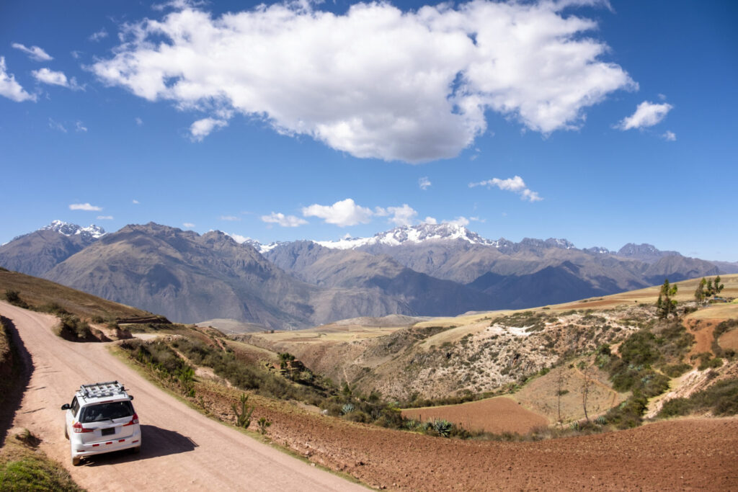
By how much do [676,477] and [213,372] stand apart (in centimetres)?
2856

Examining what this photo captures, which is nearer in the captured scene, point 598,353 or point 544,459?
point 544,459

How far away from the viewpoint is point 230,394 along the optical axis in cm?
2241

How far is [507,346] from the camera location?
54.2 m

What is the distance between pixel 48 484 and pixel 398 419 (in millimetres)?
19916

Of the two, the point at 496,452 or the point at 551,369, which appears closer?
the point at 496,452

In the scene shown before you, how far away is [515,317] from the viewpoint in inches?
2751

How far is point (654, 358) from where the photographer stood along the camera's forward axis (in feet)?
105

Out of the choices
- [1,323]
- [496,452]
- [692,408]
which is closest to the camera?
[496,452]

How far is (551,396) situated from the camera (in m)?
36.5

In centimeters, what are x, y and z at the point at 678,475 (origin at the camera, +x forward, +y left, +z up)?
(1302, -1078, -801)

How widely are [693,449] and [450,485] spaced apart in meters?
10.7

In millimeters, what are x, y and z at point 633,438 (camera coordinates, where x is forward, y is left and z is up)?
(17781, -12602, -9156)

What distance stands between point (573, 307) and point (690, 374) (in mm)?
53150

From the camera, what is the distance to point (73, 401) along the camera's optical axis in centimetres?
1273

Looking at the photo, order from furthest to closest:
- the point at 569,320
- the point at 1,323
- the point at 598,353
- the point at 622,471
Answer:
the point at 569,320
the point at 598,353
the point at 1,323
the point at 622,471

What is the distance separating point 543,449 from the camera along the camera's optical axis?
17391 millimetres

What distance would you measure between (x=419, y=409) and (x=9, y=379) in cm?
3353

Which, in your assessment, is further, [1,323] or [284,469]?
[1,323]

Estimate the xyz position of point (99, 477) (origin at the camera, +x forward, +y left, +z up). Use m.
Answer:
(10.62, 7.67, -6.58)

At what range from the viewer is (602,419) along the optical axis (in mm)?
24594

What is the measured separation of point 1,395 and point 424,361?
52707mm

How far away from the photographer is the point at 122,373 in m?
21.5
